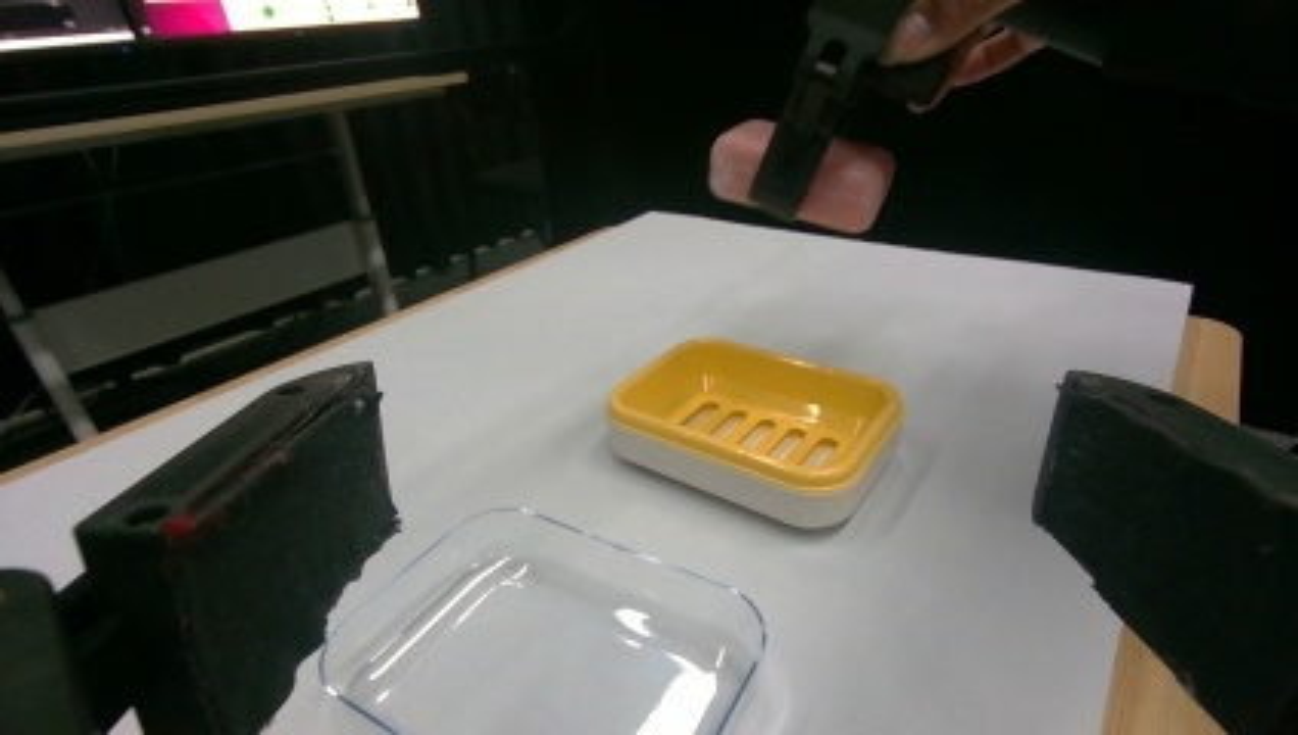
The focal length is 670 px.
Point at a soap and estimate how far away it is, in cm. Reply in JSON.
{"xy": [849, 185], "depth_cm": 28.4}
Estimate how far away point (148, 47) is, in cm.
148.0
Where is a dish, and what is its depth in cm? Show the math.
Position in the image: (757, 421)
Opposite edges: (622, 382), (884, 469)
Apparent size = sqrt((884 - 622)^2 + (469 - 382)^2) = 276 px
Real size: about 13.4 cm
Distance = focal length * real size / apparent size = 670 * 13.4 / 276 = 32.5 cm
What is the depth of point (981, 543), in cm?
27.8
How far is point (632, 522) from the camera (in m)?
0.306
